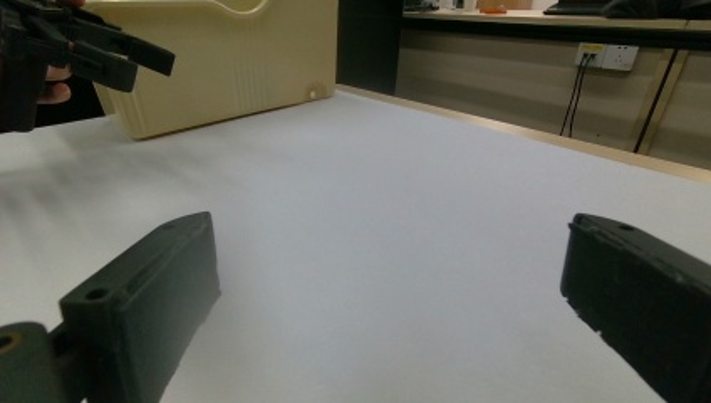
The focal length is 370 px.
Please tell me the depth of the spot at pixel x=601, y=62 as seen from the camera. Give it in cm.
125.9
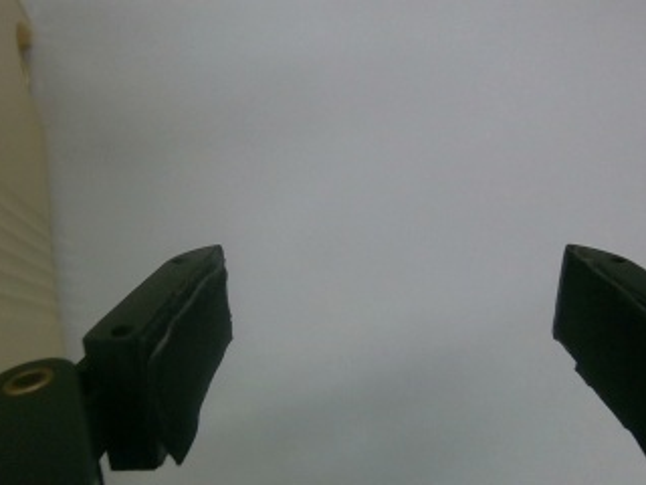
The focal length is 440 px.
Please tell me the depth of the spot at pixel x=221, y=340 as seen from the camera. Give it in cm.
9.4
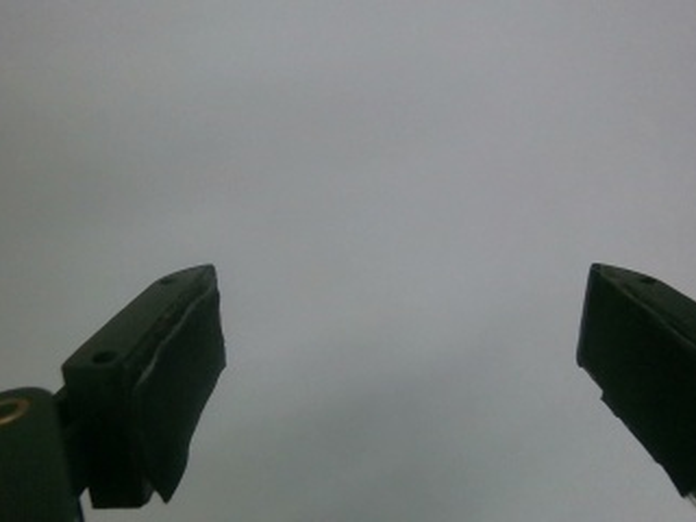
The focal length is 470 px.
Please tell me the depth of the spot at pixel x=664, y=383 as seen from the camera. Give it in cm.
7.4
